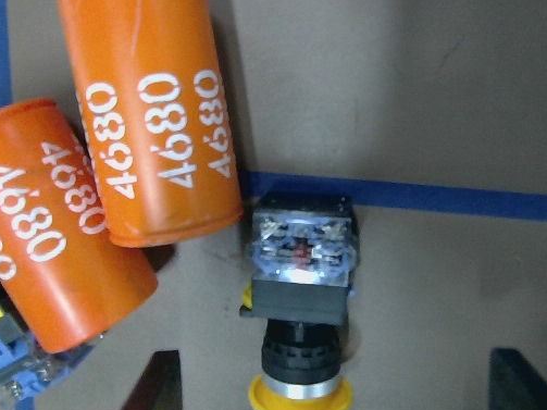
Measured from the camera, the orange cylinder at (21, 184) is 0.159 m away.
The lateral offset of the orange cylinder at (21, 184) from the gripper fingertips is 0.100 m left.
